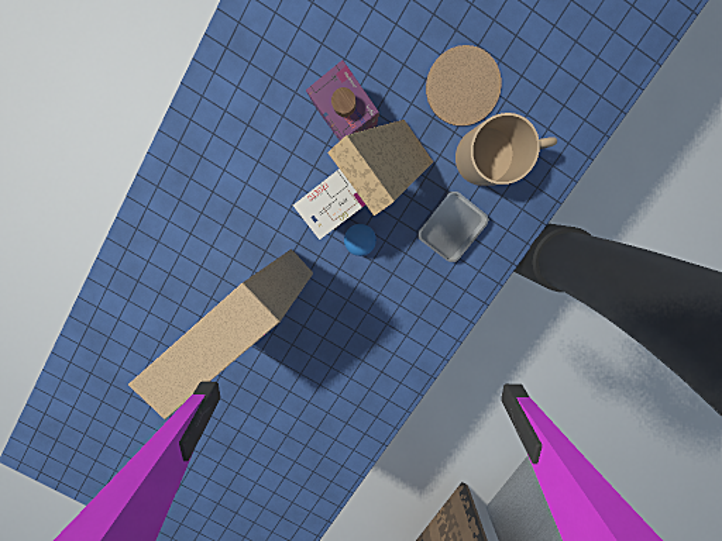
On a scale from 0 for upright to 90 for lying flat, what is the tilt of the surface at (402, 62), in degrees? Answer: 90°.
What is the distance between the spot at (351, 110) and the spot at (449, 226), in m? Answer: 0.204 m.
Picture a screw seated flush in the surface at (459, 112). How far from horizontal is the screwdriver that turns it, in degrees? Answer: 90°.
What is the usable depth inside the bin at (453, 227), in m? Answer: 0.020 m.
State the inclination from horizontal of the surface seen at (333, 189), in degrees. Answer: 0°.
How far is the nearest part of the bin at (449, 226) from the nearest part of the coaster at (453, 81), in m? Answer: 0.084 m.
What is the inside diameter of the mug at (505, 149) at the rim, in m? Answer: 0.072 m.
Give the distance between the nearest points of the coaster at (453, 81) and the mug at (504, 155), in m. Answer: 0.006 m.
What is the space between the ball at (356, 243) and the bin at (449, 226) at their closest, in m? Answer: 0.056 m.
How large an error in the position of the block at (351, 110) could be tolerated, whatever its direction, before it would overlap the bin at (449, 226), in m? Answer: 0.128 m.
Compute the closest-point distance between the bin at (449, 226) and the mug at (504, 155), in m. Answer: 0.021 m.
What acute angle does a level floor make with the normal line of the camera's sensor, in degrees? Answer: 79°.
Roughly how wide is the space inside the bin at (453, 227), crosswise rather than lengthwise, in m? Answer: 0.060 m.
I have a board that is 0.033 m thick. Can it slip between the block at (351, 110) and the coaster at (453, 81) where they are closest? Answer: Yep.
